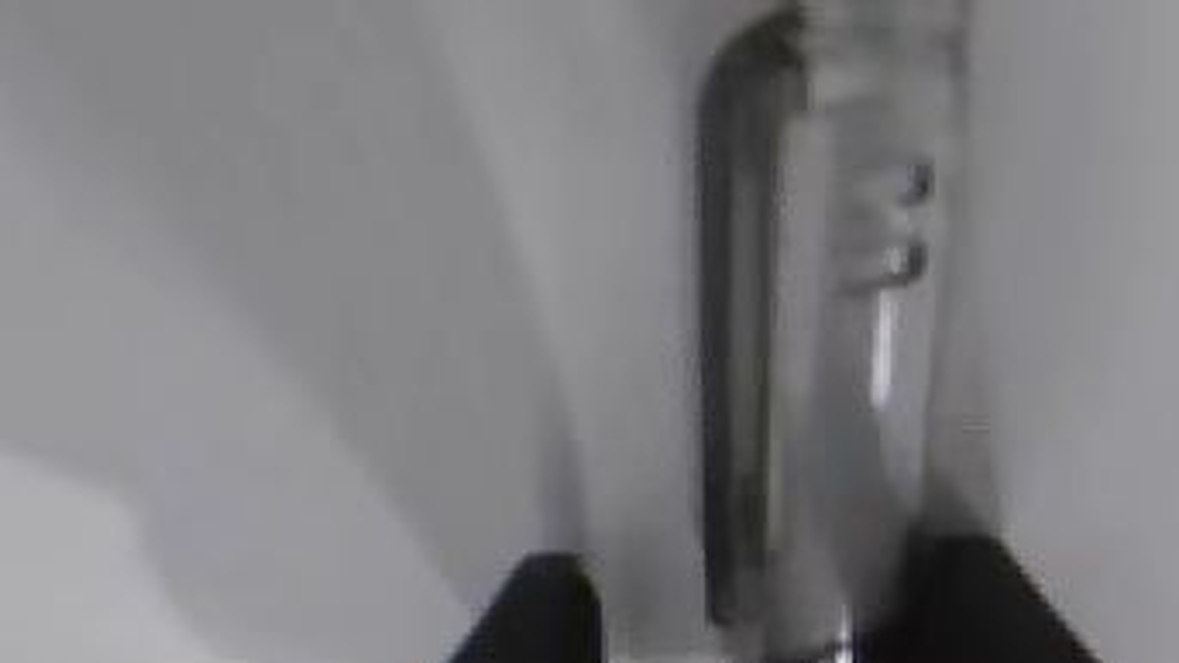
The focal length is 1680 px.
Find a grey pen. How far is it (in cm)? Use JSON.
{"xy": [833, 101], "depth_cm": 9.6}
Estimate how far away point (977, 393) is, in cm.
11.0
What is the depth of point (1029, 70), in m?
0.100
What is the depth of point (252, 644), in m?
0.126
